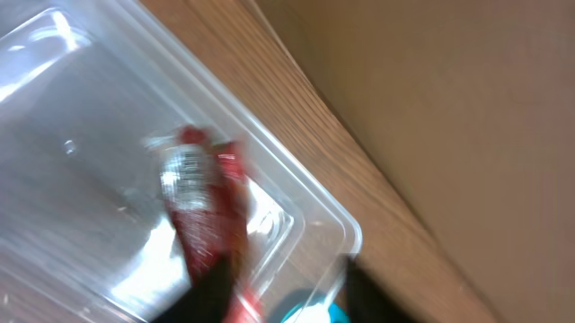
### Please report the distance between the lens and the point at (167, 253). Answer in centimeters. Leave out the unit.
26.7

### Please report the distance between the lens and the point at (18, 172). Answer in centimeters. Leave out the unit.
22.3

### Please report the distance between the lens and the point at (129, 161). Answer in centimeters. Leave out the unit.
25.5

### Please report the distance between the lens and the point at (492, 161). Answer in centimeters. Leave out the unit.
24.2

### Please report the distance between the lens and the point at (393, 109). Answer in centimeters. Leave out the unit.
27.7

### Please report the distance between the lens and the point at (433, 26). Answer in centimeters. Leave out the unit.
19.0

